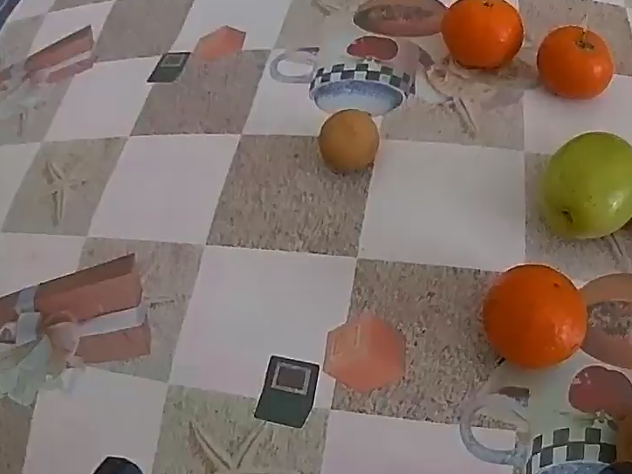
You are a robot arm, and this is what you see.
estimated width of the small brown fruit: 2.5 cm.
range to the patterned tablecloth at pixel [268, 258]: 21.9 cm.
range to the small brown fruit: 21.3 cm.
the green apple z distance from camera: 18.0 cm.
